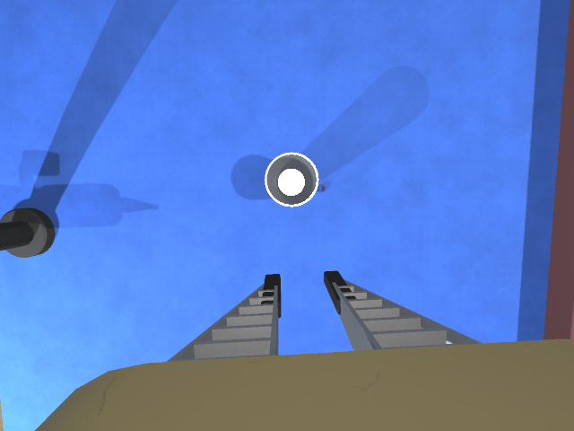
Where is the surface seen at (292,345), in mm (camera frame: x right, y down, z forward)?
(11, 248, 526)

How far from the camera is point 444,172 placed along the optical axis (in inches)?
19.50

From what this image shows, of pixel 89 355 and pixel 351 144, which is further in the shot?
pixel 89 355

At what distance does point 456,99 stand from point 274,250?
421mm

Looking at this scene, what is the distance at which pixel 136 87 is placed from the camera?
488 millimetres

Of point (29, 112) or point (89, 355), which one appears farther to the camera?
point (89, 355)

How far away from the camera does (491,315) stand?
517 mm

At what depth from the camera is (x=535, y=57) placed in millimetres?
476

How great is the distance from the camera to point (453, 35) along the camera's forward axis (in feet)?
1.56

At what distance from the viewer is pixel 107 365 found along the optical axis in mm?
534

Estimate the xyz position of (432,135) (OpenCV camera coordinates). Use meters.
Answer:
(0.260, -0.143, 0.490)

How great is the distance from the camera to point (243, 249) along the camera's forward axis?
51.1 cm

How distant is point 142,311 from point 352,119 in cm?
52.8

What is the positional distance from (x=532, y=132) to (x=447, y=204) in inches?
7.52

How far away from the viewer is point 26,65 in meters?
0.49

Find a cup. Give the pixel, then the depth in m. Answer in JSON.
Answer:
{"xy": [291, 180], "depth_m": 0.495}

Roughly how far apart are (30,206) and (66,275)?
14.2 cm
